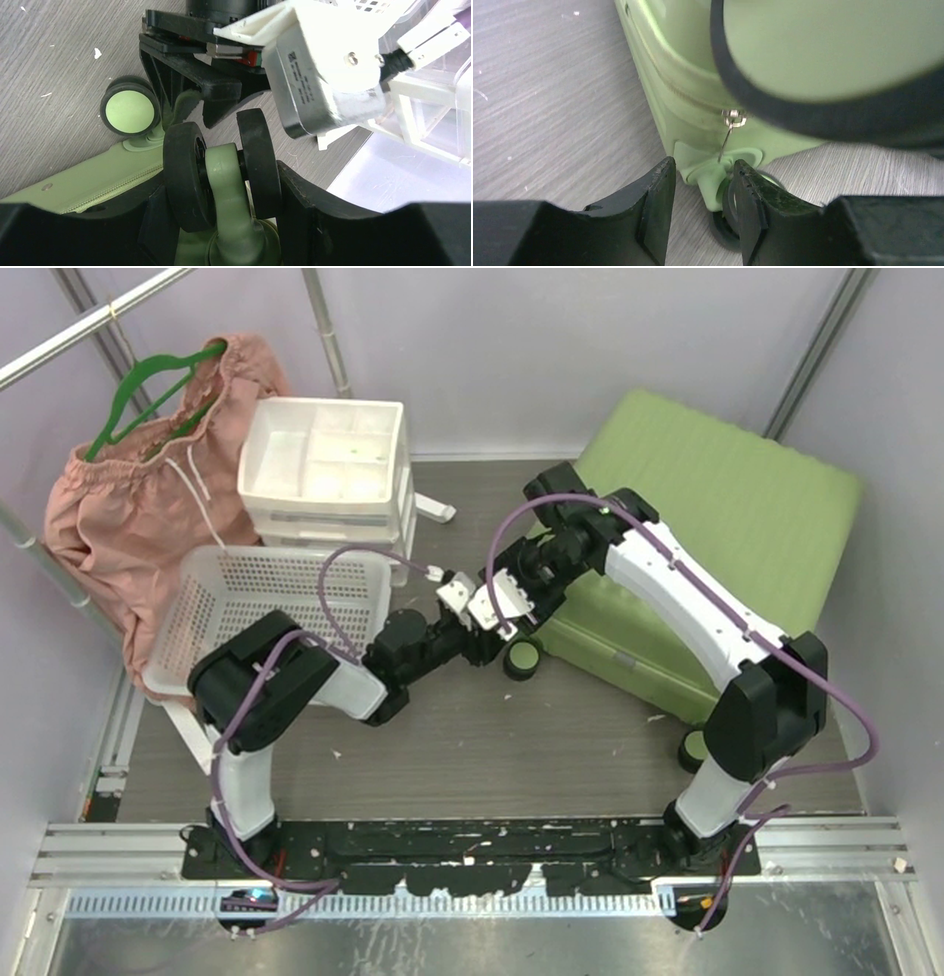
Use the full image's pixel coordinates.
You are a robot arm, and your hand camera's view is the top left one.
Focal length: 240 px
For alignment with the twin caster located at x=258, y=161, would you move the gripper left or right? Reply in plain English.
In this image, the twin caster located at x=258, y=161 sits on the gripper's right.
